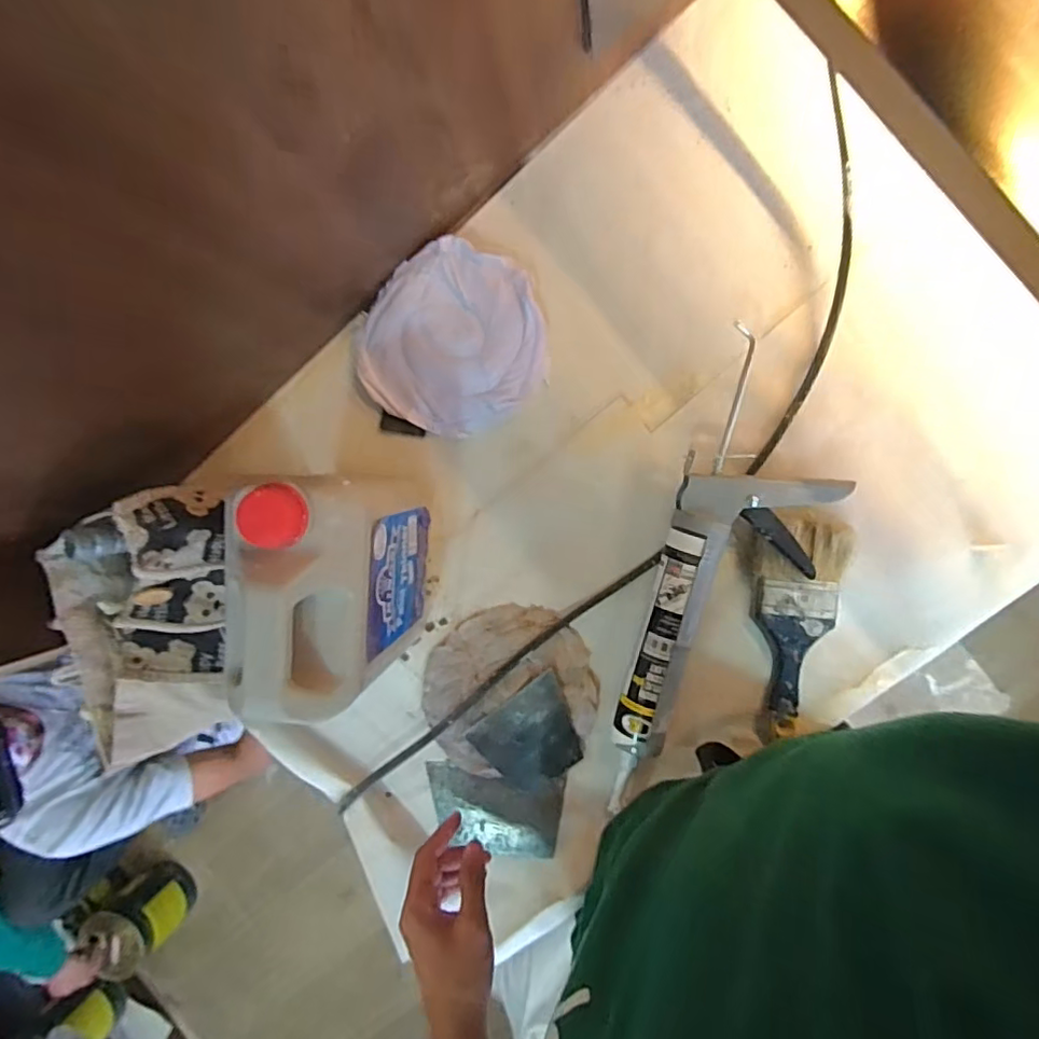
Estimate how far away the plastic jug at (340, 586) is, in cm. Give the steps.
Opposite edges: (323, 477), (323, 720)
Physical size across the line of sight: about 20.6 cm
Apparent size = 720 - 477 = 243 px
Focal length: about 640 px
Depth = focal length * physical size / apparent size = 640 * 20.6 / 243 = 54.3 cm
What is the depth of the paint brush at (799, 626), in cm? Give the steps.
Opposite edges: (800, 516), (784, 736)
Physical size across the line of sight: about 20.9 cm
Apparent size = sqrt((800 - 784)^2 + (736 - 516)^2) = 221 px
Depth = focal length * physical size / apparent size = 640 * 20.9 / 221 = 60.5 cm
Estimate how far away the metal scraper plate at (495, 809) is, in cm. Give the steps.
Opposite edges: (431, 799), (561, 817)
Physical size across the line of sight: about 13.7 cm
Apparent size = sqrt((561 - 431)^2 + (817 - 799)^2) = 131 px
Depth = focal length * physical size / apparent size = 640 * 13.7 / 131 = 66.9 cm
